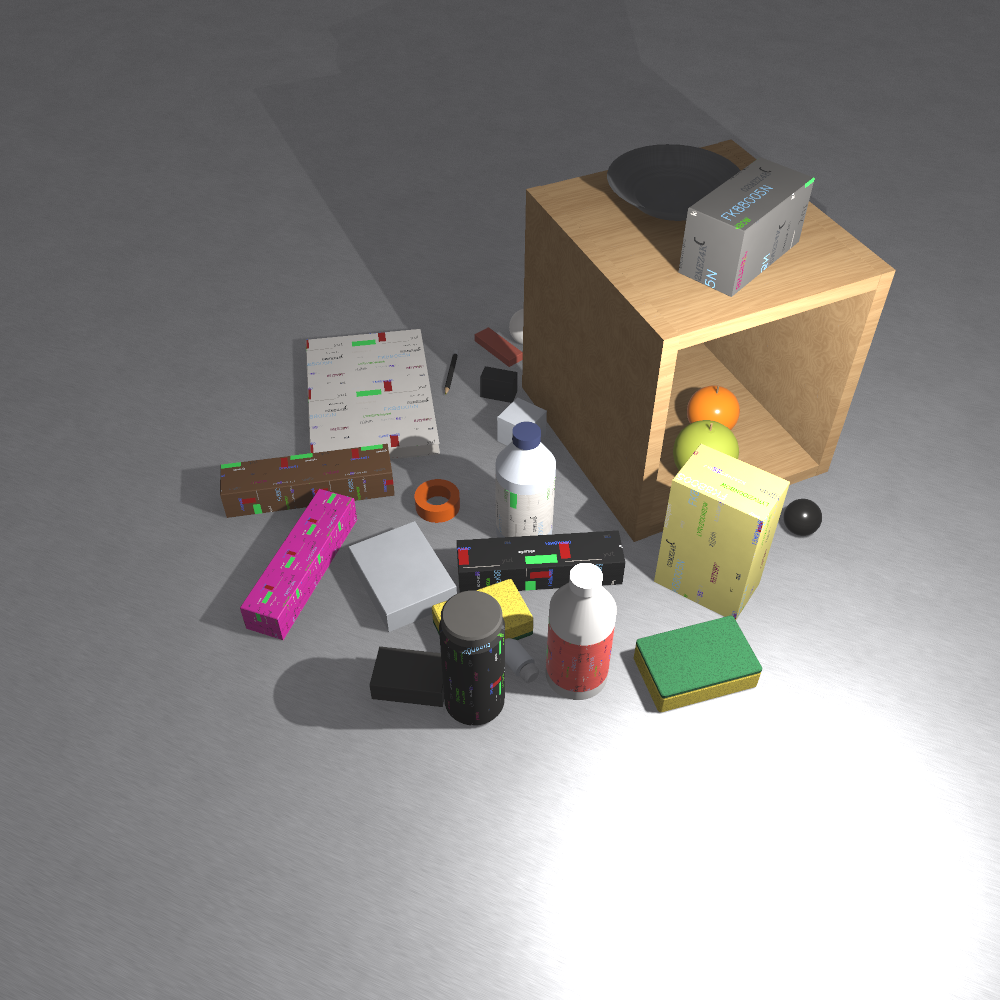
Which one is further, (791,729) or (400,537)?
(400,537)

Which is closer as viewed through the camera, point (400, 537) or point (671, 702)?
point (671, 702)

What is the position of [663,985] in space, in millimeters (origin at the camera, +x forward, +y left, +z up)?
(834, -135, -400)

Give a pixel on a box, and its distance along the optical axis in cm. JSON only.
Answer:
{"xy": [305, 479], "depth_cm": 117.4}

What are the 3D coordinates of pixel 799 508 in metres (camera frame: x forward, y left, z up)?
(1.142, -0.338, -0.010)

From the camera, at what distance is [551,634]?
970 mm

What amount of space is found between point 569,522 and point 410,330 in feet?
1.298

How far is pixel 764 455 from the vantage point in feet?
4.044

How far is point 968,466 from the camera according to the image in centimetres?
124.5

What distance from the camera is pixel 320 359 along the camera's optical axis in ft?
4.448

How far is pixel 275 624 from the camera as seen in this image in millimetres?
1050

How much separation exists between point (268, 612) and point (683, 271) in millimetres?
548

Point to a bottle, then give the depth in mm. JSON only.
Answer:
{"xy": [580, 634], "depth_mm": 938}

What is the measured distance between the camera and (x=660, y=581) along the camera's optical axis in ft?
3.656

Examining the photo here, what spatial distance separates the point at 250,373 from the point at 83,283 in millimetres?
351

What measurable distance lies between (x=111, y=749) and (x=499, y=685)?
15.05 inches

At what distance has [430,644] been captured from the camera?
106.5cm

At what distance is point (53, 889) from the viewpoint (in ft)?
2.916
